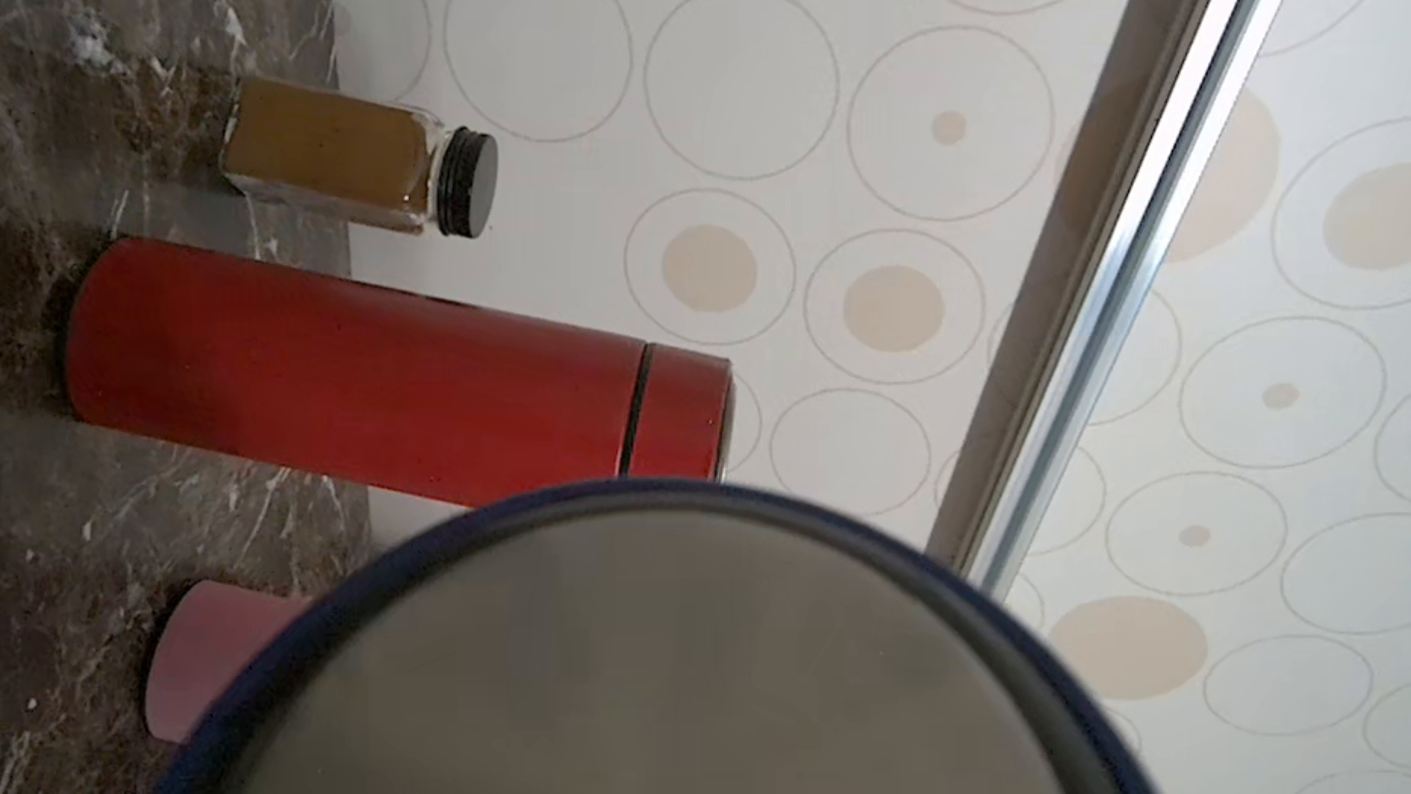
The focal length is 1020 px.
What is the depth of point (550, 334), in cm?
33.7
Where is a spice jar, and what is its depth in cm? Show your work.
Position in the image: (373, 162)
Edges: (227, 130), (493, 189)
Apparent size = sqrt((493 - 227)**2 + (189 - 130)**2) = 272 px
Physical size ~ 11.2 cm
Distance = focal length * physical size / apparent size = 1020 * 11.2 / 272 = 42.0 cm
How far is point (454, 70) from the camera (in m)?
0.569
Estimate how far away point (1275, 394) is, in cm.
58.3
